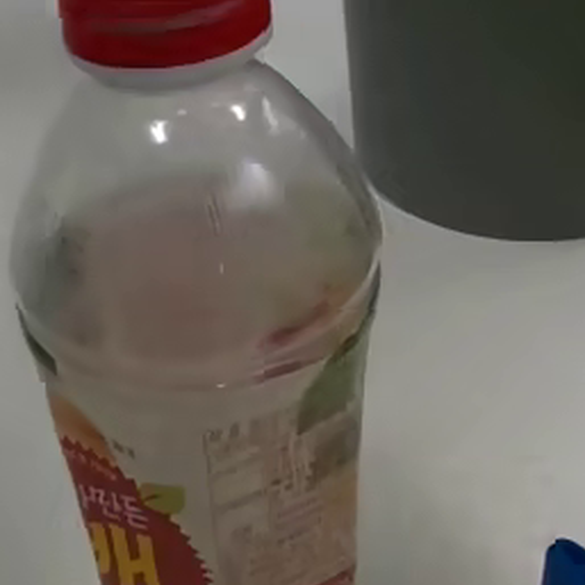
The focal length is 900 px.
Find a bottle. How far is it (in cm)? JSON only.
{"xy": [194, 287], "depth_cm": 13.8}
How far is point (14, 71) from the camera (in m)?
0.575
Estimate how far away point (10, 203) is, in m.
0.454
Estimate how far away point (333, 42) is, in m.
0.566
